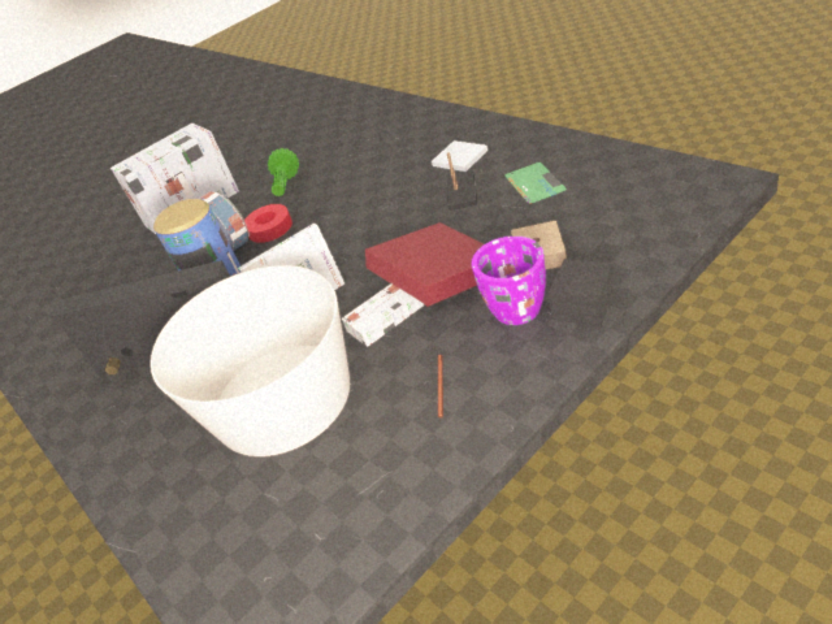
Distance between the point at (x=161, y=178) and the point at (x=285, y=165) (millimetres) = 184
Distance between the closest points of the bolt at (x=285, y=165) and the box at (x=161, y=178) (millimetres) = 60
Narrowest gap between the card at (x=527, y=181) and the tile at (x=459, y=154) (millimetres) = 63
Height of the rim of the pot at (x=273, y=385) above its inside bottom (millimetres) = 101
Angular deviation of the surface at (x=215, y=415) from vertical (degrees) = 10
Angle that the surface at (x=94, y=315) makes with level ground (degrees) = 90
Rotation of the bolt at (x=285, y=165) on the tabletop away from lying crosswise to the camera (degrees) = 88
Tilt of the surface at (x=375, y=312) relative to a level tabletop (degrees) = 0
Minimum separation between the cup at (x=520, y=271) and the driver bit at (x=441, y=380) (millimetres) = 71
